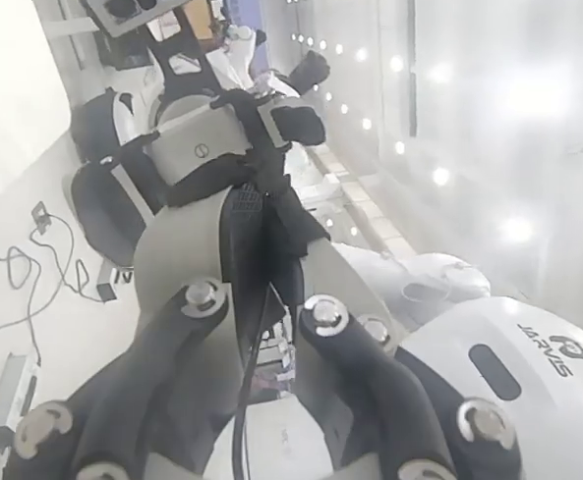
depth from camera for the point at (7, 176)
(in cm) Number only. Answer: 48.5
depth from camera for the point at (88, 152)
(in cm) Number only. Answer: 231.0
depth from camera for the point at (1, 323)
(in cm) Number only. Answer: 150.3
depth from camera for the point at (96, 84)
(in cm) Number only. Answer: 275.2
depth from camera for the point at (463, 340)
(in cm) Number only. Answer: 50.5
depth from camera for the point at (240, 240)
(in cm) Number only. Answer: 12.1
